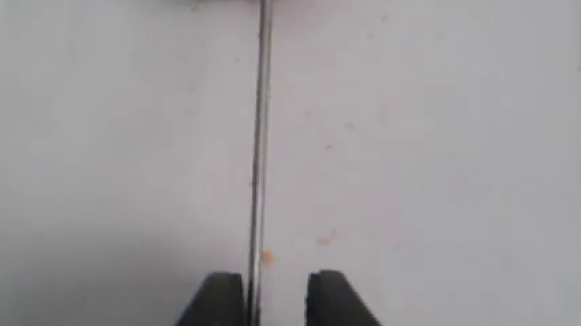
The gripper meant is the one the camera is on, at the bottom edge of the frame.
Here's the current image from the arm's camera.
I need the offset from my fingertips to the tray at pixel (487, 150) along my own left/right, up/down and forward/back axes. Answer in millimetres. Number only. Positive means right and up and forward. Answer: (43, 22, 27)
